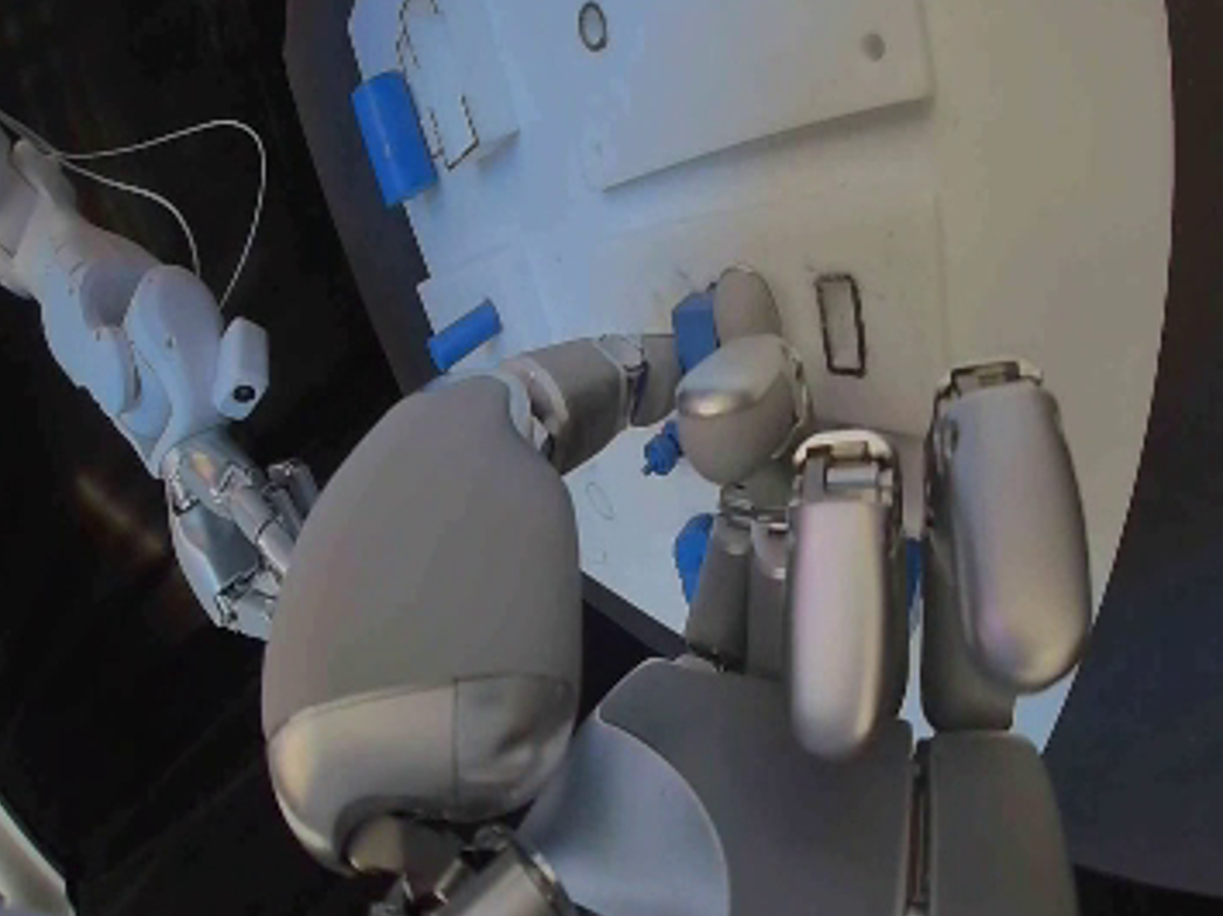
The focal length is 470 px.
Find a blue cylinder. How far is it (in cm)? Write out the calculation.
Position in the image: (384, 111)
Opposite edges: (373, 77), (413, 195)
Span in pixels = sqrt((413 - 373)**2 + (195 - 77)**2) = 125 px
True span ~ 5.8 cm
Depth = focal length * true span / span in pixels = 470 * 5.8 / 125 = 21.8 cm
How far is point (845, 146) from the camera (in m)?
0.100
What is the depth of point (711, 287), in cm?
13.7
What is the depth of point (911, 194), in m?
0.091
